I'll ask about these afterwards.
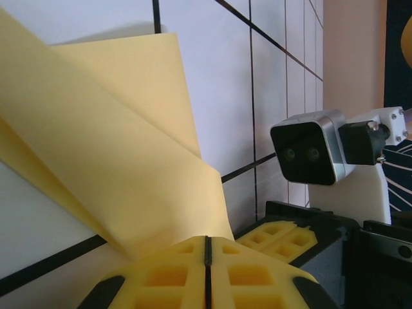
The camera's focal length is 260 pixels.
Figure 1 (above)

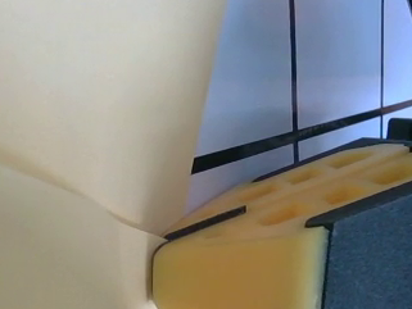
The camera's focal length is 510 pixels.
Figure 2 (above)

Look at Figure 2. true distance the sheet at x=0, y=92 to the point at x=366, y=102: 18.9 centimetres
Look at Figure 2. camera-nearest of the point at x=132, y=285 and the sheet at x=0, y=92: The sheet at x=0, y=92
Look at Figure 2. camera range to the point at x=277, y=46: 16.3 centimetres
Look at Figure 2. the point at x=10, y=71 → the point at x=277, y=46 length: 9.8 centimetres
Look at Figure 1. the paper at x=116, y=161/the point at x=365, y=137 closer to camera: The paper at x=116, y=161
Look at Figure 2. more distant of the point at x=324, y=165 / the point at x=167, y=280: The point at x=324, y=165
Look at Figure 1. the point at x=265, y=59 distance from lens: 20.7 centimetres
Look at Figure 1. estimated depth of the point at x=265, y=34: 20.4 centimetres
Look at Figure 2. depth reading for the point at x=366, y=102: 23.8 centimetres
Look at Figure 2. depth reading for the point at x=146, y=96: 11.2 centimetres
